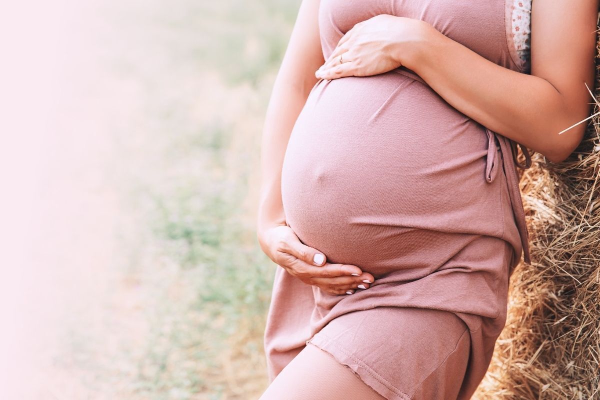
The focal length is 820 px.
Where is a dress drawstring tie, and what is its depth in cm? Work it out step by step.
Pixel: (510, 179)
Endpoints: (496, 133), (530, 262)
Size in the image = √((530 - 496)² + (262 - 133)²) = 133 px
Real size ≈ 19.0 cm
Depth = focal length × real size / size in the image = 820 × 19.0 / 133 = 117.1 cm
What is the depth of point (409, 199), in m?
1.132
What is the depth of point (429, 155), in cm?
113.1
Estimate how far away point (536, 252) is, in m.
1.351
